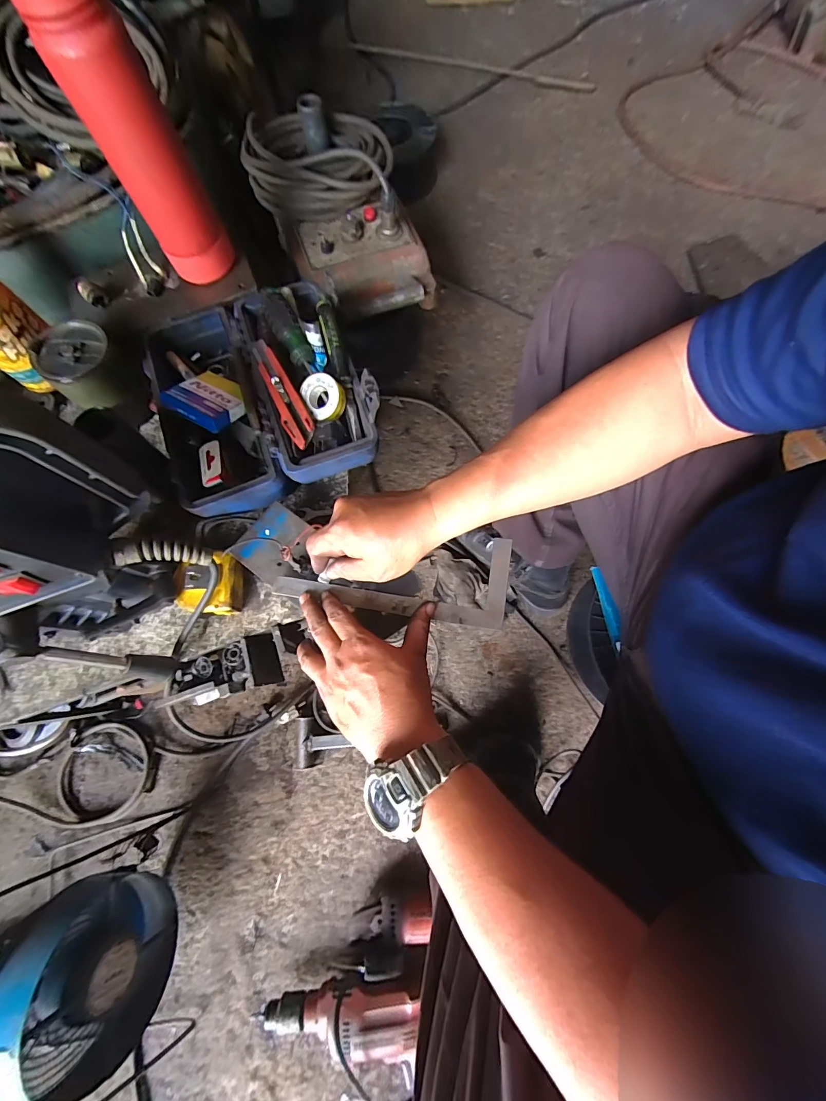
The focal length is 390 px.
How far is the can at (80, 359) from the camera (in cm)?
47.8
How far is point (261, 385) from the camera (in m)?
0.452
